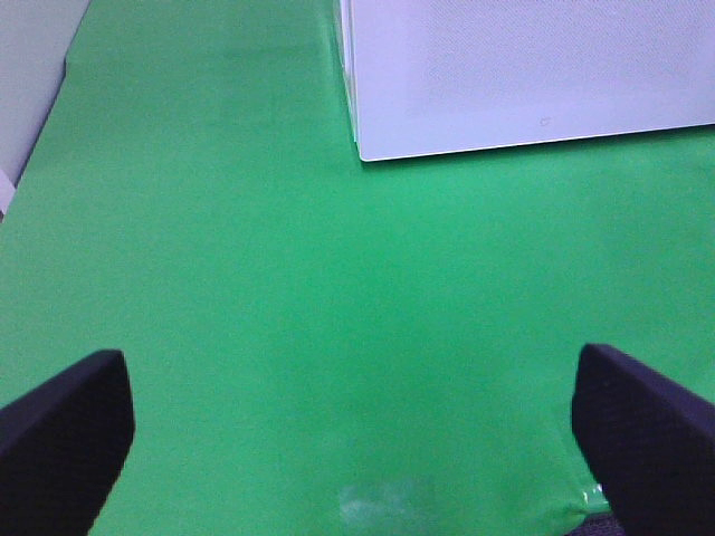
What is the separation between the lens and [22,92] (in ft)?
2.051

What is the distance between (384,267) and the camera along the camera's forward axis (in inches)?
18.67

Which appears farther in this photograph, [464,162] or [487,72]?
[464,162]

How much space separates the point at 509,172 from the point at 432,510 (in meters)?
0.326

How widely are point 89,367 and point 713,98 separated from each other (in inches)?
24.23

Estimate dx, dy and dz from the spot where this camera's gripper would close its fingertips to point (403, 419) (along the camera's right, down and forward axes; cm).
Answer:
(3.4, 9.0, 26.2)

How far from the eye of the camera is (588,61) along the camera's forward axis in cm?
49.6

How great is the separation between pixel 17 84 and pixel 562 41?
1.869 ft

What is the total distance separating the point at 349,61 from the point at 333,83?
0.175 m

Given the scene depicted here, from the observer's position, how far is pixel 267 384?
40.7 centimetres

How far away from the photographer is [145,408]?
40.1 cm

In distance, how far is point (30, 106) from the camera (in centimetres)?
63.7

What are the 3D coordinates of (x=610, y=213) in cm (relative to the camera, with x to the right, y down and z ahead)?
(23.0, -2.7, 50.1)

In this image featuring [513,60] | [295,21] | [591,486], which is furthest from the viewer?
[295,21]

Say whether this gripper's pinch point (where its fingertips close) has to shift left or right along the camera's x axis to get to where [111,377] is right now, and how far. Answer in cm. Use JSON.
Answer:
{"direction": "left", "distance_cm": 4.8}

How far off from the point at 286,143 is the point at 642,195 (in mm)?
355

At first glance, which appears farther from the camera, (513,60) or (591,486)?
(513,60)

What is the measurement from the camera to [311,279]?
470 millimetres

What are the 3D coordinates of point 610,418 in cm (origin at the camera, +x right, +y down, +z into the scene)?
(4.9, 3.4, 10.7)

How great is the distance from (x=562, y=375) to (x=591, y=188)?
20.7 centimetres

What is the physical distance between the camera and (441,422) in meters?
0.380

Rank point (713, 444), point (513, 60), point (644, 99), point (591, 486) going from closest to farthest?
point (713, 444), point (591, 486), point (513, 60), point (644, 99)

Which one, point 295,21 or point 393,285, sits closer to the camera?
point 393,285

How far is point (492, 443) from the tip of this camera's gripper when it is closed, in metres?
0.283

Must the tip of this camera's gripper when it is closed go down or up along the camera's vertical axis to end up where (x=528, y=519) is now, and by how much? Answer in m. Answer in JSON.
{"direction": "down", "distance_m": 0.135}

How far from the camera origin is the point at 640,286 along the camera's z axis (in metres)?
0.446

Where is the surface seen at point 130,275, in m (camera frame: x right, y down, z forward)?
(-0.197, 0.028, 0.485)
